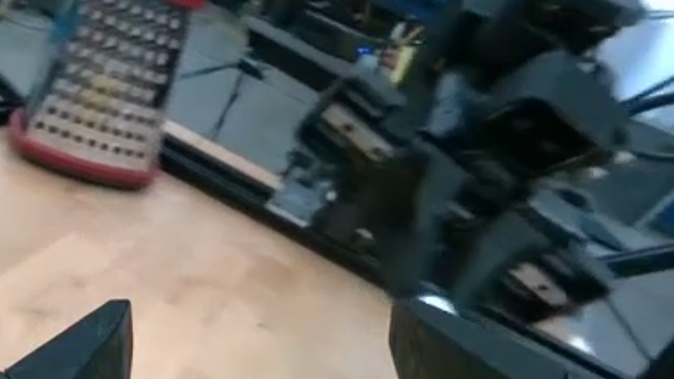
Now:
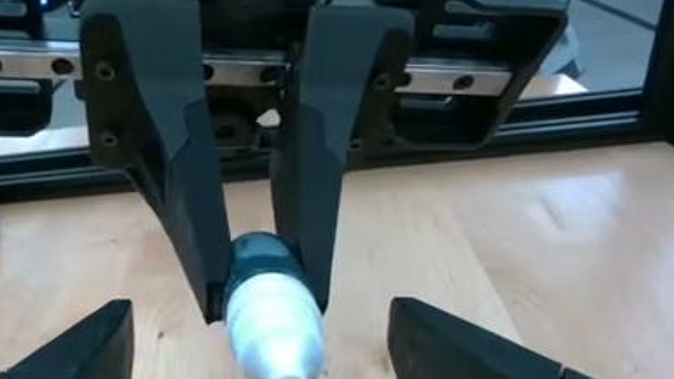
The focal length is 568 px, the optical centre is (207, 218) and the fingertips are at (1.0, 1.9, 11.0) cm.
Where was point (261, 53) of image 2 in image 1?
[465, 210]
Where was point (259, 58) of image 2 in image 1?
[464, 212]
